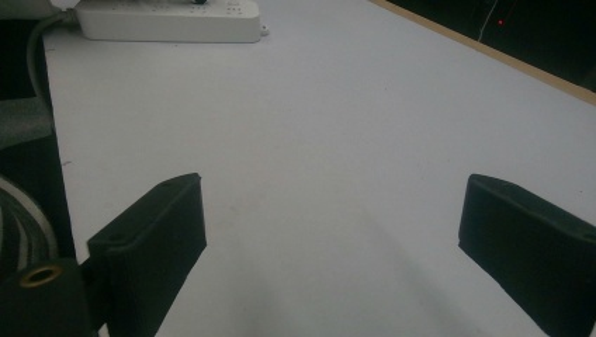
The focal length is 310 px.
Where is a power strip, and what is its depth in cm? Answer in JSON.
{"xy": [121, 20], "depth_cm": 34.1}
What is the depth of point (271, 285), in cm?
16.3
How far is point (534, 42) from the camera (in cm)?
161.3
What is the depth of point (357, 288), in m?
0.167
